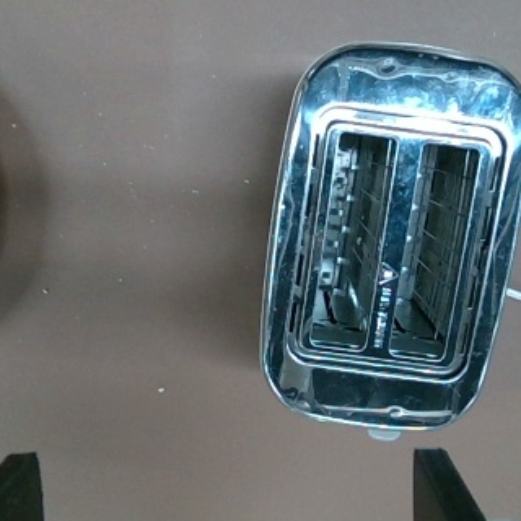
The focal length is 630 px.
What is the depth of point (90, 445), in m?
0.621
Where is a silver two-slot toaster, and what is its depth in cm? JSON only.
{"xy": [401, 181], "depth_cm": 39.1}
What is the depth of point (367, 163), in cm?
45.8
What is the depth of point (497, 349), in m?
0.592
